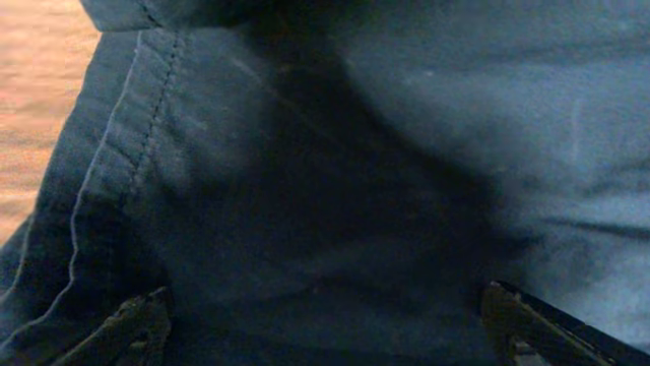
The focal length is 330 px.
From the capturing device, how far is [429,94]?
0.373 feet

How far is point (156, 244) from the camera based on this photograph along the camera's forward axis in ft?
0.322

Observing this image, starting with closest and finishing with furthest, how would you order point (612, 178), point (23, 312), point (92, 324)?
1. point (92, 324)
2. point (23, 312)
3. point (612, 178)

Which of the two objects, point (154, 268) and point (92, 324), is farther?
point (154, 268)

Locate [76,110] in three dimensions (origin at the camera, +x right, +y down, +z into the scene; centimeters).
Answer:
(-7.8, -2.3, 10.2)

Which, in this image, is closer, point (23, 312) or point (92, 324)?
point (92, 324)

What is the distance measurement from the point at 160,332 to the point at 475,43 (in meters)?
0.137

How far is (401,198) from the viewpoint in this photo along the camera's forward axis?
0.352 feet

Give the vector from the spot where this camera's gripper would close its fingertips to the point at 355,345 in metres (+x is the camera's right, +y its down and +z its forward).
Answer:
(0.009, 0.015, 0.004)

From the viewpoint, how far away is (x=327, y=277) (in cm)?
10.1

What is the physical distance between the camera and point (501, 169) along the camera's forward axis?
11.1 cm

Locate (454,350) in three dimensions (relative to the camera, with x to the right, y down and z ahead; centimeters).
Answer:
(3.9, 5.1, 10.1)

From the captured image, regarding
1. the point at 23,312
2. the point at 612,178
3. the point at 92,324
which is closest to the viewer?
the point at 92,324

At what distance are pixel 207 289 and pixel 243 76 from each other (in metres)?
0.069

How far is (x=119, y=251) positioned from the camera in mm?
97

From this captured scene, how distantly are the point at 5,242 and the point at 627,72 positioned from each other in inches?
8.44

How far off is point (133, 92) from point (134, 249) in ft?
0.161

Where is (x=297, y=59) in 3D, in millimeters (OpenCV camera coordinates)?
(-11, -43, 113)

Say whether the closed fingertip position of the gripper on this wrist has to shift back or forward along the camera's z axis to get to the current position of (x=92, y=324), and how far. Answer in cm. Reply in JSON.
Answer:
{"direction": "back", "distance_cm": 2.9}

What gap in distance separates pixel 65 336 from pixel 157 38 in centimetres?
9.0

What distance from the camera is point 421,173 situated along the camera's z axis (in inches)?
4.29

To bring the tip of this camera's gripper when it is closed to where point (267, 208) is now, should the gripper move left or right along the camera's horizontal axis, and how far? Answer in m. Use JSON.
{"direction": "left", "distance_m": 0.018}

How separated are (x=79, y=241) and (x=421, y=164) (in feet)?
0.352

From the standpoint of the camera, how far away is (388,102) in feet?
0.367

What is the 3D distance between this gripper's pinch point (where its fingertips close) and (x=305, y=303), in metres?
0.007

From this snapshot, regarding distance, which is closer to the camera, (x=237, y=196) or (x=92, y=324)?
(x=92, y=324)

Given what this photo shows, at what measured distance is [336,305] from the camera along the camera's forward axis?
100 mm
